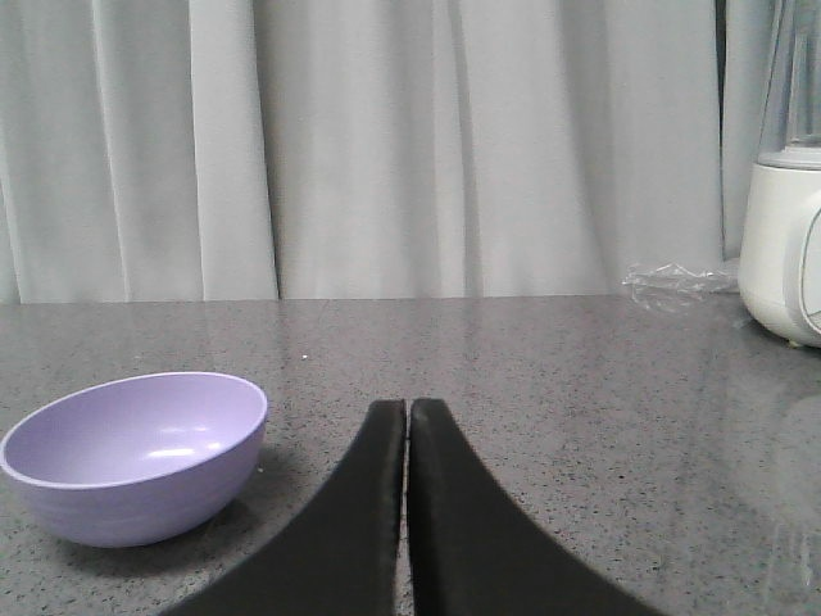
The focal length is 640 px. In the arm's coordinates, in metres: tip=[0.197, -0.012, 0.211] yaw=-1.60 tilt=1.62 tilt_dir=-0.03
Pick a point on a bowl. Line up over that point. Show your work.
Bowl: at (135, 456)
Going straight down, the gripper lands: below the image
Gap right in the image ≈ -0.167 m
Gap up in the image ≈ 0.234 m
Image right, in the arm's axes = (cos(yaw), sin(yaw)) = (cos(-1.60), sin(-1.60)) = (-0.029, -1.000)
Image up, in the arm's axes = (-sin(yaw), cos(yaw)) = (1.000, -0.029)
Move = gap right × image right + gap up × image up = -0.167 × (-0.029, -1.000) + 0.234 × (1.000, -0.029) = (0.239, 0.160) m
New position = tip + move = (0.197, -0.012) + (0.239, 0.160) = (0.436, 0.148) m
Length of the move = √(0.239² + 0.160²) = 0.288 m
Already lined up (within 0.02 m)? 0.288 ≥ 0.02, so no
